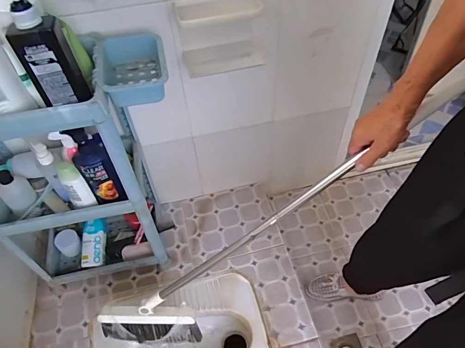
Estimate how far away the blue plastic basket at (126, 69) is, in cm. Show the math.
Edges: (129, 33), (129, 106)
Real span ≈ 14.5 cm
Span in the image = 106 - 33 = 73 px
Focal length ≈ 360 px
Distance = focal length · real span / span in the image = 360 · 14.5 / 73 = 71.5 cm
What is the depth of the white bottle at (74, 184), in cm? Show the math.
Edges: (63, 160), (86, 207)
Real span ≈ 11.8 cm
Span in the image = √((86 - 63)² + (207 - 160)²) = 52 px
Distance = focal length · real span / span in the image = 360 · 11.8 / 52 = 81.7 cm
